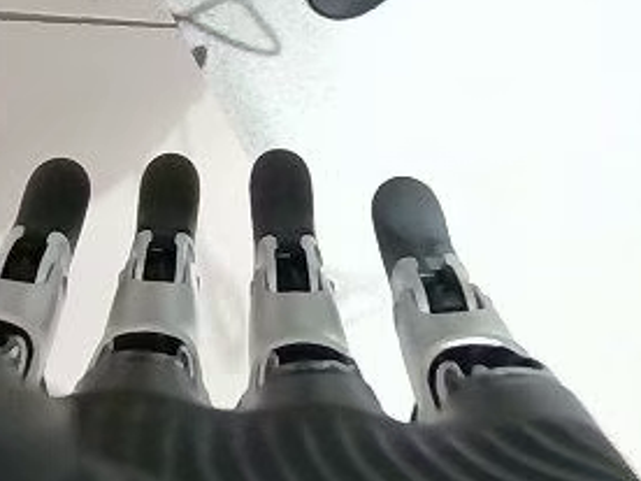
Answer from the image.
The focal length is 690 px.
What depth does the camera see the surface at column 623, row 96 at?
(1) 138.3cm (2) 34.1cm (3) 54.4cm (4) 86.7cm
3
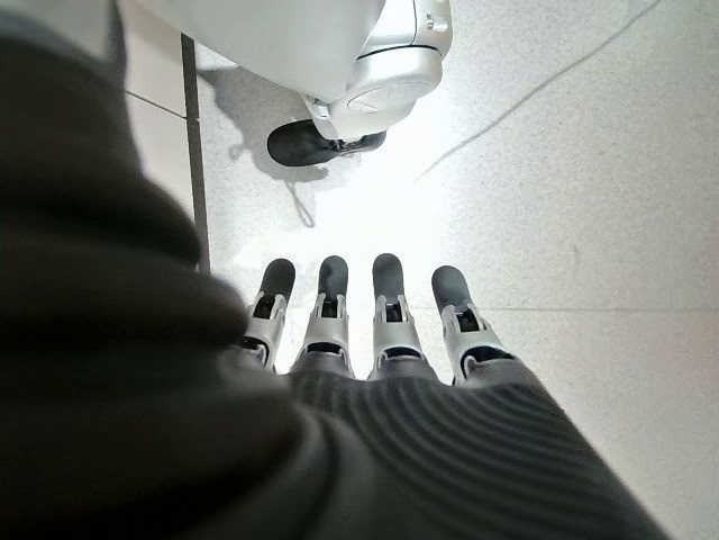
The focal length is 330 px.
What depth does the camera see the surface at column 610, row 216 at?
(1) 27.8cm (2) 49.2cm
2
